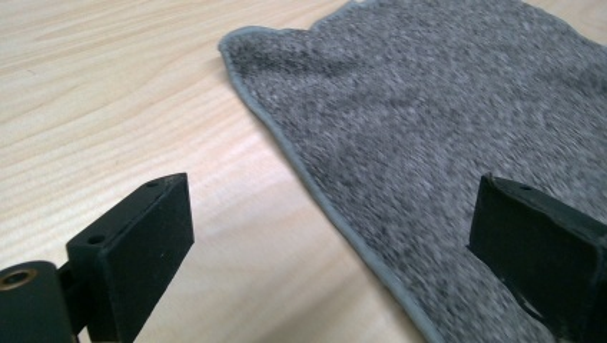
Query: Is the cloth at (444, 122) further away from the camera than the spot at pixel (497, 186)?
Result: Yes
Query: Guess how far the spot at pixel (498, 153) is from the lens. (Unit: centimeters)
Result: It's 18.1 cm away.
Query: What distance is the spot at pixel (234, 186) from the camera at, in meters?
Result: 0.153 m from the camera.
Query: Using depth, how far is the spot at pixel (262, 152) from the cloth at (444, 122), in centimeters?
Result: About 11.1 cm.
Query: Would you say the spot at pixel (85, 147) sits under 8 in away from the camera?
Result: Yes
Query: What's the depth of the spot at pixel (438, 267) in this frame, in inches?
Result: Approximately 5.7 in.
